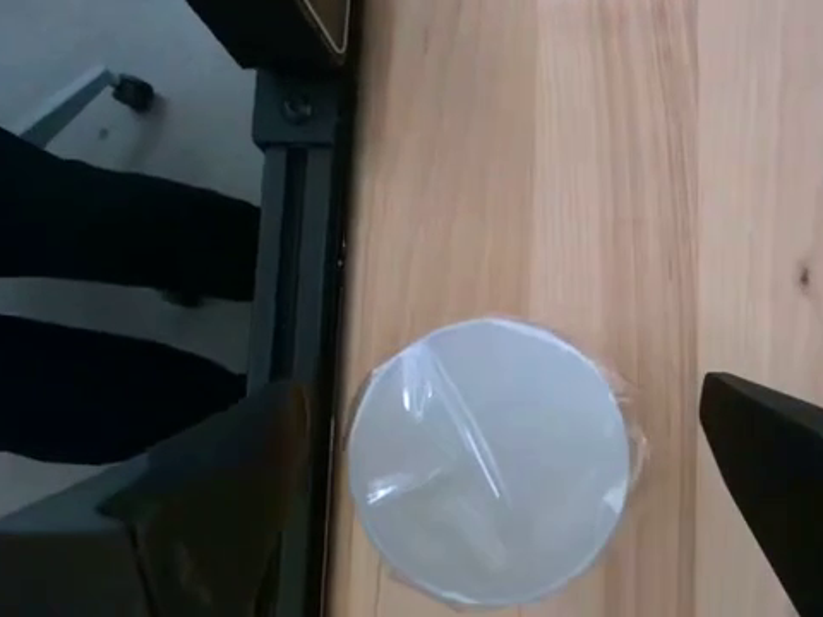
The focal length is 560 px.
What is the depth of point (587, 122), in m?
0.157
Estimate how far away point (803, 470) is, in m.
0.080
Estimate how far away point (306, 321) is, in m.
0.148
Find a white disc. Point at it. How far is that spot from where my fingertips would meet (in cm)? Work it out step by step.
Where the fingertips would meet: at (509, 404), depth: about 10.9 cm
White disc: at (489, 461), depth: about 8.2 cm
Ahead = object depth - fingertip depth = 8.2 - 10.9 = -2.7 cm
Right of the fingertips: about -0.6 cm
Down from the fingertips: about 0.4 cm
Total distance = sqrt(ahead^2 + right^2 + down^2) = sqrt((-2.7)^2 + (-0.6)^2 + 0.4^2) = 2.8 cm
